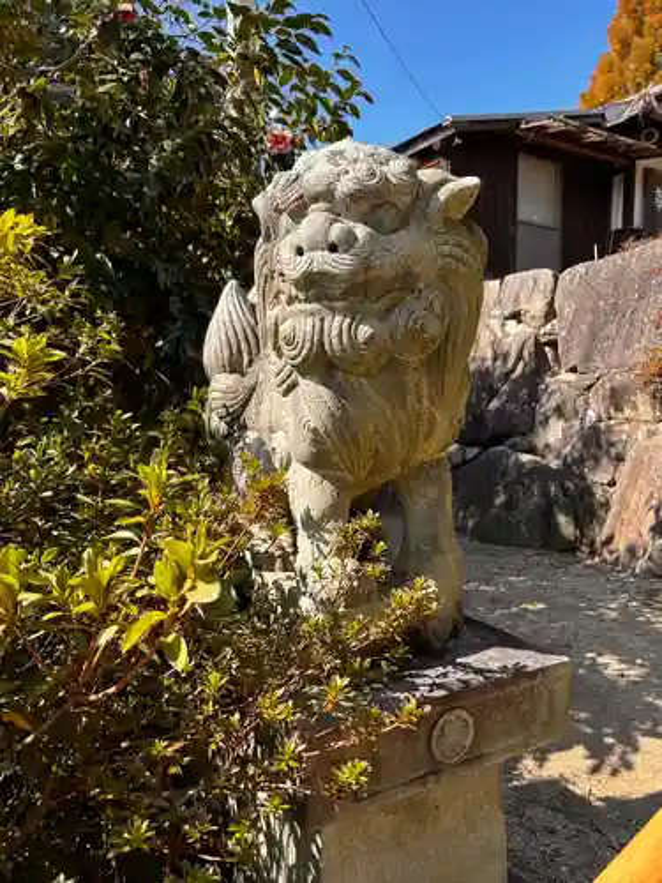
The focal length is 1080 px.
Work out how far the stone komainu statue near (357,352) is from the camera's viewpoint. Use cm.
171.7 centimeters
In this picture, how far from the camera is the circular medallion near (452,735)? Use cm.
179.5 centimeters
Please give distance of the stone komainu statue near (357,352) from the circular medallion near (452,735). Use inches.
25.9 inches
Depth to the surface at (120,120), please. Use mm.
2466 millimeters
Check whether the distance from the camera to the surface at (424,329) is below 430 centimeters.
Yep
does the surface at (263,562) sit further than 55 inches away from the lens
Yep
